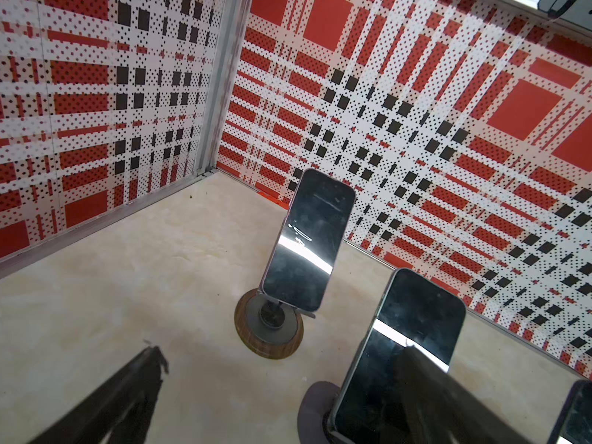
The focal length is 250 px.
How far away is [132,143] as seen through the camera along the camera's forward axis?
401 millimetres

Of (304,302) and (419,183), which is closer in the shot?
(304,302)

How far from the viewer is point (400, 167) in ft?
1.758

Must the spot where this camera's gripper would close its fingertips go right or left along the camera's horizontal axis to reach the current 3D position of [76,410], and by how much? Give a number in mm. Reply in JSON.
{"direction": "left", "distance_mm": 49}

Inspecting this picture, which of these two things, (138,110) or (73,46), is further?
(138,110)

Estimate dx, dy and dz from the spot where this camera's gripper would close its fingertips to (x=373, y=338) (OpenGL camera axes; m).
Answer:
(0.076, -0.047, -0.135)

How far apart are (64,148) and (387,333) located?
0.428 m

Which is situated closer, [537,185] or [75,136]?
[75,136]

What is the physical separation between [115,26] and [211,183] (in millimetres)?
283

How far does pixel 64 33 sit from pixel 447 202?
651mm

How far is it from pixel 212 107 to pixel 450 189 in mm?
526

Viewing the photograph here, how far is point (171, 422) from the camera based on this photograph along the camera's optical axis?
0.695 feet

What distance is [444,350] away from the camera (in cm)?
23.0

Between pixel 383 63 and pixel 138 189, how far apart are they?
20.06 inches

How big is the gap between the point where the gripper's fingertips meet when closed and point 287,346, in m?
0.230

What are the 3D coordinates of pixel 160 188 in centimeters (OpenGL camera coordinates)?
(-29.9, 6.8, -52.6)

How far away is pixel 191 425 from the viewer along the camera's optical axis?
0.710 feet

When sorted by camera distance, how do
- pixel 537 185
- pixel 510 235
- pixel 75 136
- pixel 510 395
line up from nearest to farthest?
1. pixel 75 136
2. pixel 510 395
3. pixel 537 185
4. pixel 510 235

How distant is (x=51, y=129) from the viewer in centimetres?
27.7

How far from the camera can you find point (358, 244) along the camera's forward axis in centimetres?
63.9

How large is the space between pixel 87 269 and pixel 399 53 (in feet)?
1.854

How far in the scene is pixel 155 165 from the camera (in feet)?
1.577

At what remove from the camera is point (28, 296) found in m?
0.234

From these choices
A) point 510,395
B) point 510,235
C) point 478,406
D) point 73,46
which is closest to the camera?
point 478,406

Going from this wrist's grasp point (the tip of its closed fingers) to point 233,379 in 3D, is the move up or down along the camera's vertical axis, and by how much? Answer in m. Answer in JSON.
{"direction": "down", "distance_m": 0.105}

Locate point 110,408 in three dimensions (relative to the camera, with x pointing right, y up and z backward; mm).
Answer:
(-51, -48, -65)

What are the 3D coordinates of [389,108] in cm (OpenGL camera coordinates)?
(17.7, 20.5, -49.2)
